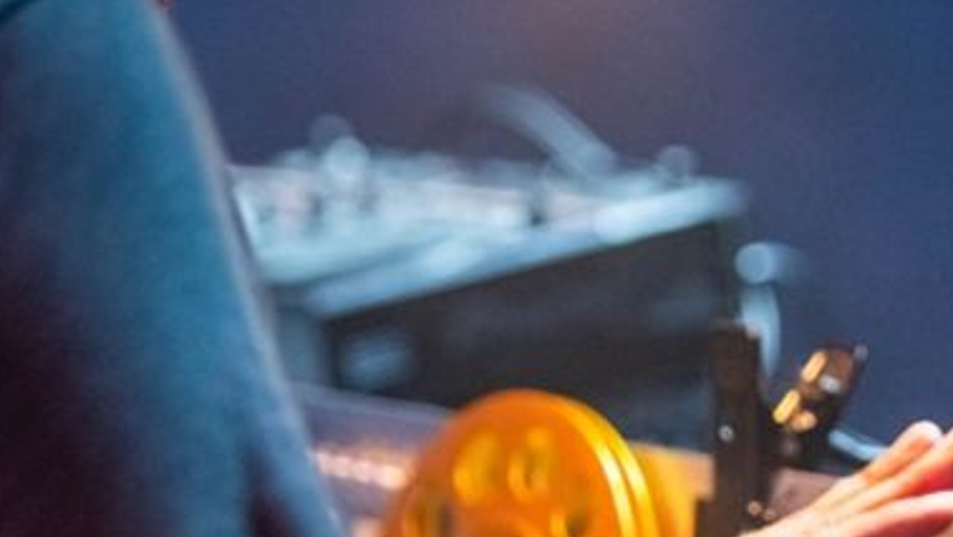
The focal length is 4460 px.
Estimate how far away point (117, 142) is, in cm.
102.0
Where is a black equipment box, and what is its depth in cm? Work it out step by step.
Location: (500, 281)
Edges: (248, 240), (737, 311)
Apparent size = √((737 - 248)² + (311 - 240)²) = 494 px
Actual size ≈ 25.1 cm
Distance from the camera = focal length × actual size / apparent size = 4460 × 25.1 / 494 = 226.6 cm
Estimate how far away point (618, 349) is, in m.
2.268
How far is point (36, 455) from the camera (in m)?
1.005
